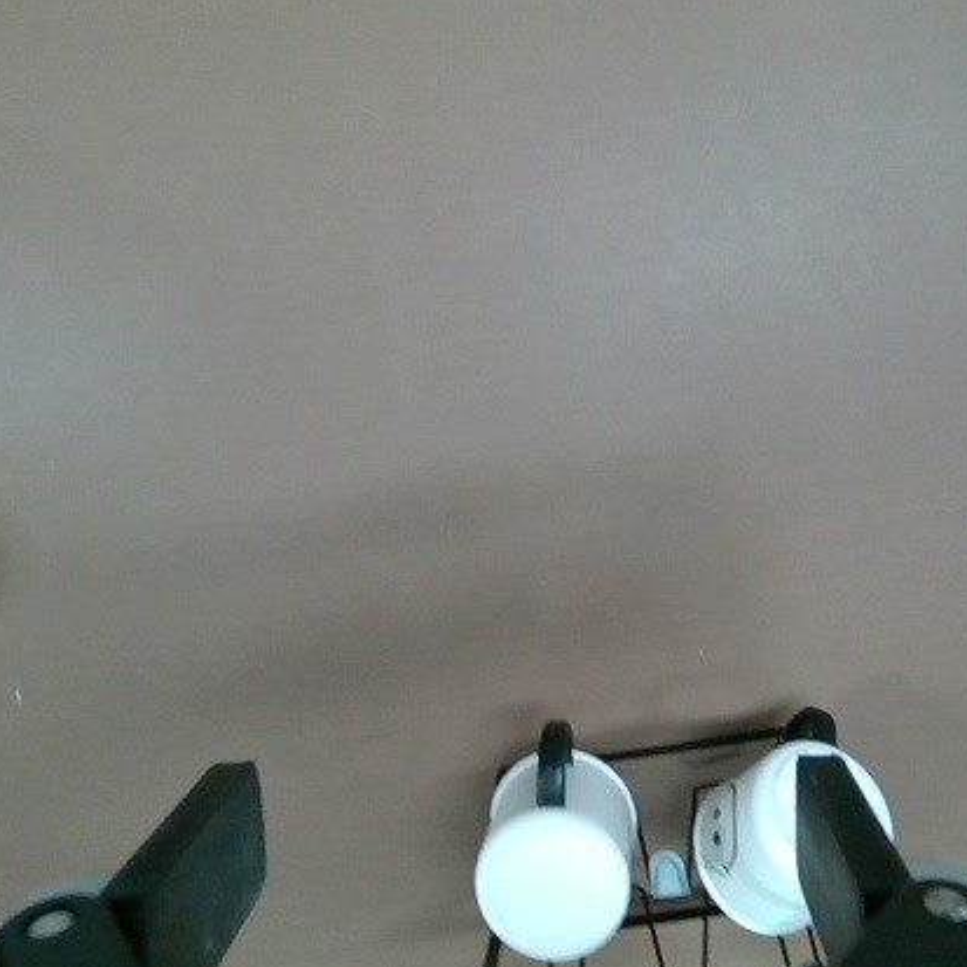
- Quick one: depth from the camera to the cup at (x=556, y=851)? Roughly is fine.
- 49 centimetres.
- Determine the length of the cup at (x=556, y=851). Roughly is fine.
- 12 centimetres.
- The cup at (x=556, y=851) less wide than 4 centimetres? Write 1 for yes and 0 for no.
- 0
